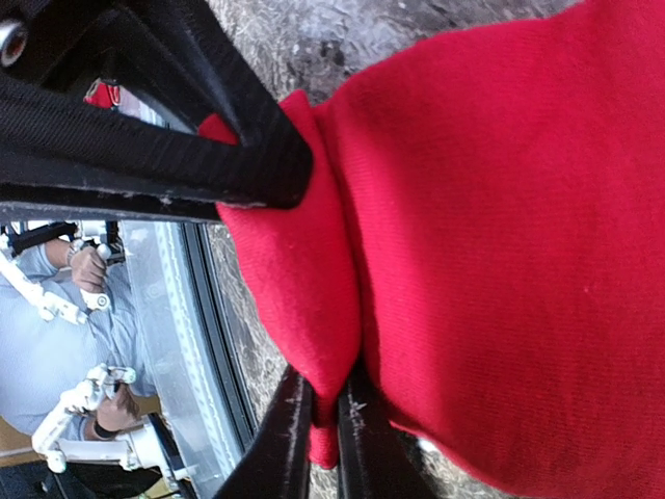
camera-to-spot at 271,343 distance: 13.3 cm
estimated 3D distance, the spot at 147,246 to the spot at 271,343: 25.9 cm
3D distance between the spot at 527,231 and the spot at 307,206: 4.3 cm
measured depth of the spot at 129,140: 4.9 cm
